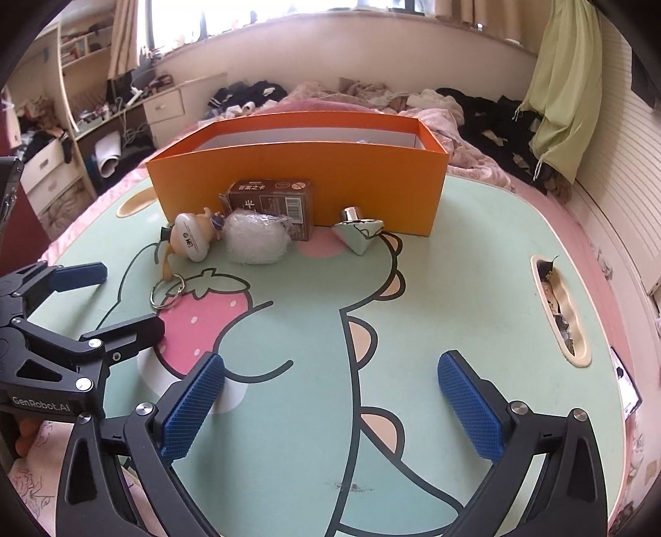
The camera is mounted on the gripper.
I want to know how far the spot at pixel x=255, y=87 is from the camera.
around 106.5 centimeters

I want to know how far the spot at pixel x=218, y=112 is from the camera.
around 110.4 centimeters

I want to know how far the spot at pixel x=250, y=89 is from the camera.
around 106.9 centimeters

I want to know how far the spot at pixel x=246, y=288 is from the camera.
around 14.8 centimeters

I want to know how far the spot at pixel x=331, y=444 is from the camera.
around 8.9 centimeters

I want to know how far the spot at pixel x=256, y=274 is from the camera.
around 15.6 centimeters

